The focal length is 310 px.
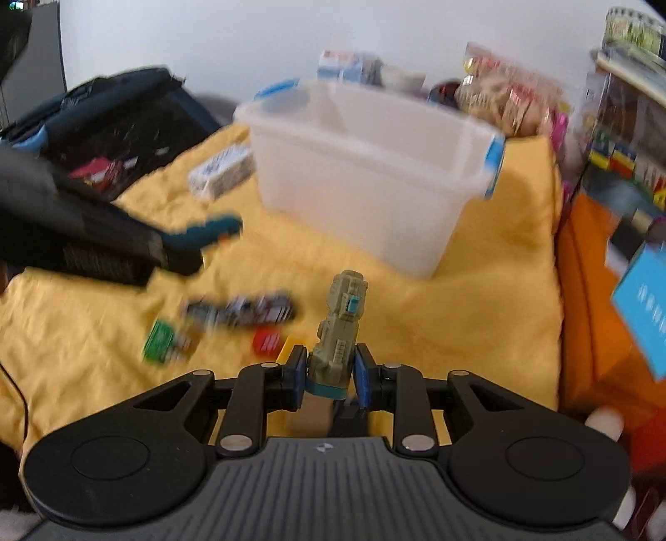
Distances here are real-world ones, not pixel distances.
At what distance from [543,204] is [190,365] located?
48.4 centimetres

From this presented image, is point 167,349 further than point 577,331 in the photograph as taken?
No

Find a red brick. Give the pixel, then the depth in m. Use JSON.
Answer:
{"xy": [267, 338], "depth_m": 0.245}

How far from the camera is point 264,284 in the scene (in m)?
0.299

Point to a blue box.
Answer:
(644,308)

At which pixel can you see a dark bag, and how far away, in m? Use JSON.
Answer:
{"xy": [104, 121], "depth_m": 0.442}

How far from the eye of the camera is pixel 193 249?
0.568 feet

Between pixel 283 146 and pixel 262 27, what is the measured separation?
2.448 feet

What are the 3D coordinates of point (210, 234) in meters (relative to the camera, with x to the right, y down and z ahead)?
(-0.076, -0.029, 0.182)

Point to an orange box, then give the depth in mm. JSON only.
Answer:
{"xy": [591, 299], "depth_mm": 256}

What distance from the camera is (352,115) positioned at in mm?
398

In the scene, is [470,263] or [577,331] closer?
[577,331]

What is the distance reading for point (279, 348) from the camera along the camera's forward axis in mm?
244

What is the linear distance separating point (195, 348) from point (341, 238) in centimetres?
19.8

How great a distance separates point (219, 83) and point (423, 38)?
0.715 m

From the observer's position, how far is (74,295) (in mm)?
262

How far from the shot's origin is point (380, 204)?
0.937 ft

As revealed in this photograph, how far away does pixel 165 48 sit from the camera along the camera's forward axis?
842 millimetres

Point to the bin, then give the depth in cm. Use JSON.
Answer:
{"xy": [371, 166], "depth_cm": 25.7}

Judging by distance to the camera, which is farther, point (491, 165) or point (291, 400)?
point (491, 165)

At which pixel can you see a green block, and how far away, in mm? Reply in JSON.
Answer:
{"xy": [158, 341], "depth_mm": 230}

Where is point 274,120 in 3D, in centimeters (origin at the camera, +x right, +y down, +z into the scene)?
(-5.7, -15.7, 27.1)

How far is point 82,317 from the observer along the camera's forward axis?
246 mm
